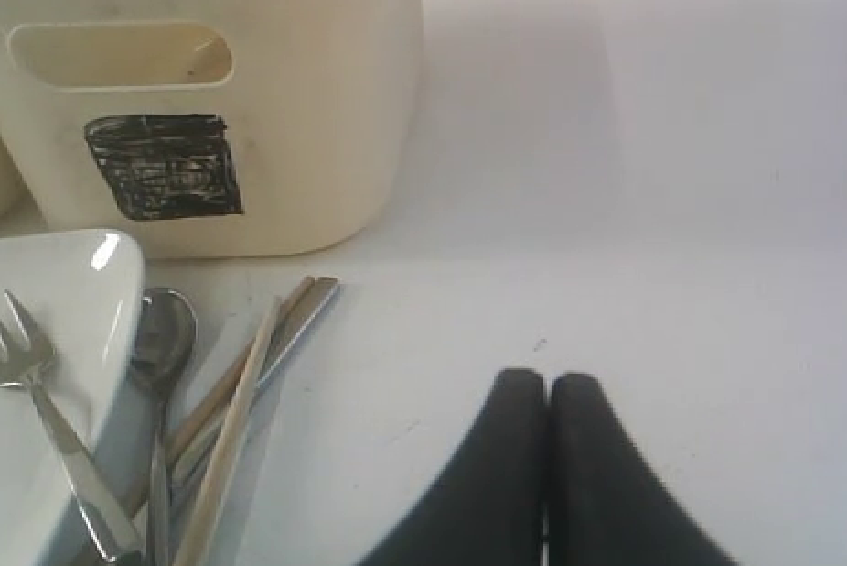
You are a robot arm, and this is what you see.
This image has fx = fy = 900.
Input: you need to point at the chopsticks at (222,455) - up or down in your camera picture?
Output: down
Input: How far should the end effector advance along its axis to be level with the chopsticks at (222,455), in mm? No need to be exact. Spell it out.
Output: one hundred forty-eight millimetres
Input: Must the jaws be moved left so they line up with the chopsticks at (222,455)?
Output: yes
